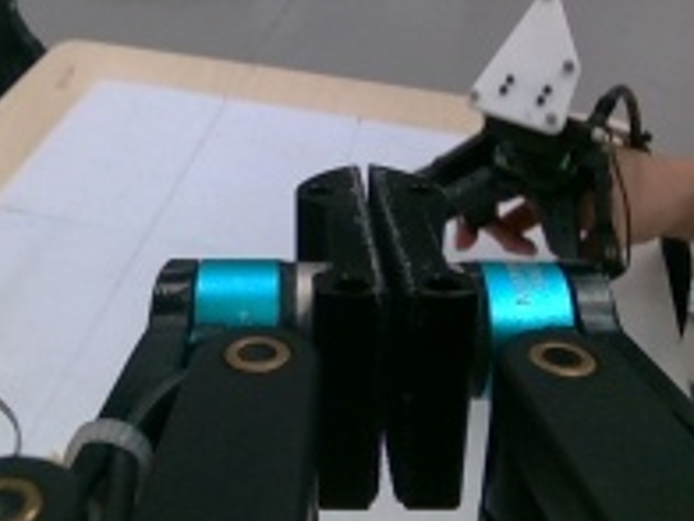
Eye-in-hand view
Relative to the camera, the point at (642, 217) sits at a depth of 18.5 in.
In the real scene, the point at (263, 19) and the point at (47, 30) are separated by 23.8 in, point to point.
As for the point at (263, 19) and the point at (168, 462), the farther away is the point at (263, 19).
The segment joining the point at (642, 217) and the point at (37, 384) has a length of 14.9 in.
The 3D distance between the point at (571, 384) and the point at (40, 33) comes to 88.0 in.
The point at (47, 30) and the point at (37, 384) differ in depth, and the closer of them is the point at (37, 384).
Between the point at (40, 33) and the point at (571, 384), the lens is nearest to the point at (571, 384).
